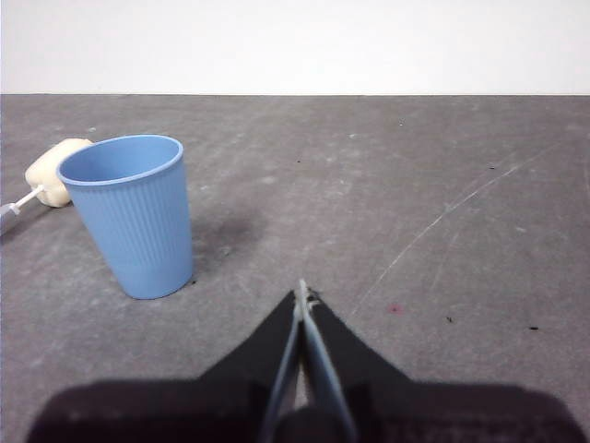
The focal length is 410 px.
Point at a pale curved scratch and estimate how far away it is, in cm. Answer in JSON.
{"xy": [449, 209], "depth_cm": 39.8}
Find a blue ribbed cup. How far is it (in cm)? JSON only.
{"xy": [125, 182], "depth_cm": 25.4}
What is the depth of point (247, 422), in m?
0.055
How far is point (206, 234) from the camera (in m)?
0.390
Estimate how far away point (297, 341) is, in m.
0.113
